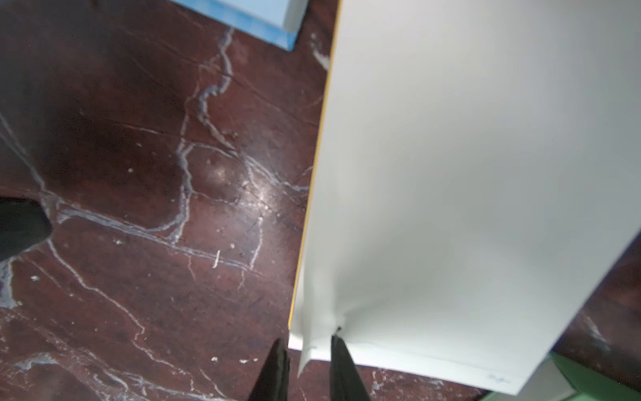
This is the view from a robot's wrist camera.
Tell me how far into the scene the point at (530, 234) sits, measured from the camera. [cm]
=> 8.9
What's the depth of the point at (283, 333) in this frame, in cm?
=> 12.4
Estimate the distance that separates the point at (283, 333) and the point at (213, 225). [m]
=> 0.058
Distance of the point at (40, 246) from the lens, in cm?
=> 11.1
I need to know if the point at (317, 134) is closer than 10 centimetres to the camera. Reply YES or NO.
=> YES
